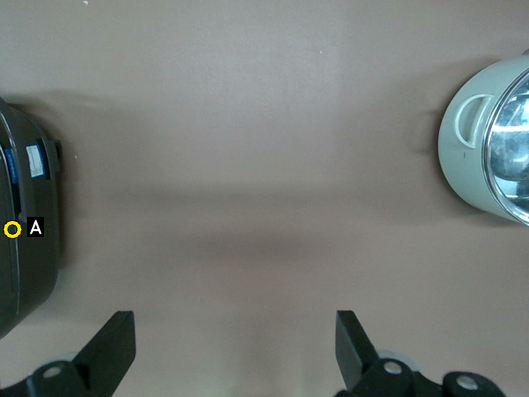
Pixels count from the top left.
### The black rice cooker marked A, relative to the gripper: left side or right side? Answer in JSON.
{"value": "left"}

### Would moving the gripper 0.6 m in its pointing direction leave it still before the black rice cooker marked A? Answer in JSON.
{"value": false}

